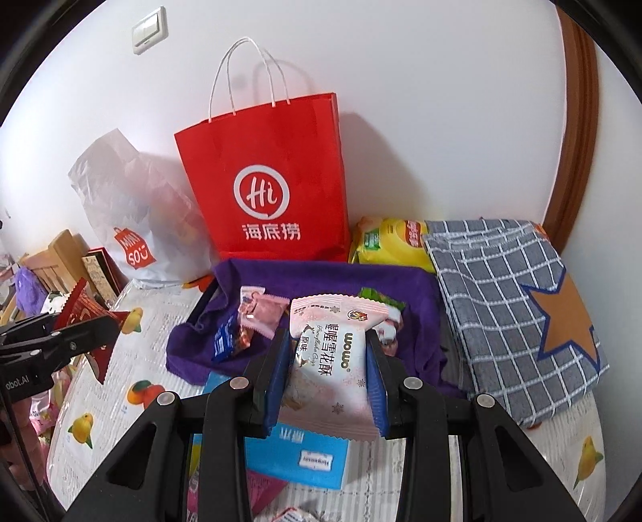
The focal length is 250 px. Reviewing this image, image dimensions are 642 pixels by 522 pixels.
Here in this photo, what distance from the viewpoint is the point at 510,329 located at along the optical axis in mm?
256

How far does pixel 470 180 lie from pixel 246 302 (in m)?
0.441

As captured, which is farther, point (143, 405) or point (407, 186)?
point (407, 186)

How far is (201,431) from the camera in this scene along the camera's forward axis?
2.44 inches

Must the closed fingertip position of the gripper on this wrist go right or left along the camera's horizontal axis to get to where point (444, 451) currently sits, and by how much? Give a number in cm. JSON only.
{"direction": "right", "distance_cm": 2.9}

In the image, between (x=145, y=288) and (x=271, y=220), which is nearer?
(x=271, y=220)

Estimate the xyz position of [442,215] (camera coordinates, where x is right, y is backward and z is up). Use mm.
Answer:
(227, -434, 112)

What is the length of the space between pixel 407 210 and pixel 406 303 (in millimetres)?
194

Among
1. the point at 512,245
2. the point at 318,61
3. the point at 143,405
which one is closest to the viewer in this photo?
the point at 143,405

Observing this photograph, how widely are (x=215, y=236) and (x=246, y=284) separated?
10.0cm

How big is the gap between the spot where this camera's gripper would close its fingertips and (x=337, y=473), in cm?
12.6

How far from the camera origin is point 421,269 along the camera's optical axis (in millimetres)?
349

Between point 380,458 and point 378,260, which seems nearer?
point 380,458

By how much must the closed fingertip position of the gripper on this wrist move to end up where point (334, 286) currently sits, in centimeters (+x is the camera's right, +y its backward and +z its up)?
(1.2, -25.2, 1.6)

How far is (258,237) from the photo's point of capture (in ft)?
1.247

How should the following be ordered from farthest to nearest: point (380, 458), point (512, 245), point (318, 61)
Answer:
point (512, 245) → point (318, 61) → point (380, 458)

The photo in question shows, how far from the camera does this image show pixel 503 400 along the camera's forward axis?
0.599 ft

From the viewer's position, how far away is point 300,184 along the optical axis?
308 mm

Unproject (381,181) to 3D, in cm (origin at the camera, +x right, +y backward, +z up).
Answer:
(9.8, -40.9, 16.2)

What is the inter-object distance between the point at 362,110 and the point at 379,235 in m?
0.210

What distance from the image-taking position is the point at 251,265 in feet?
1.328

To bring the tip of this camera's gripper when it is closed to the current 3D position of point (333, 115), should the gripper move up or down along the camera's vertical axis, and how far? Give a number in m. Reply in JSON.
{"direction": "up", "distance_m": 0.214}

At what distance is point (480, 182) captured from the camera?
0.378m

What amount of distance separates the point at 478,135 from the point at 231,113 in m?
0.424

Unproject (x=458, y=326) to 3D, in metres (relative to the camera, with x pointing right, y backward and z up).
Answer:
(0.154, -0.253, -0.062)

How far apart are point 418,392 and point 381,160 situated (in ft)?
1.292

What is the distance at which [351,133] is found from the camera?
0.357 meters
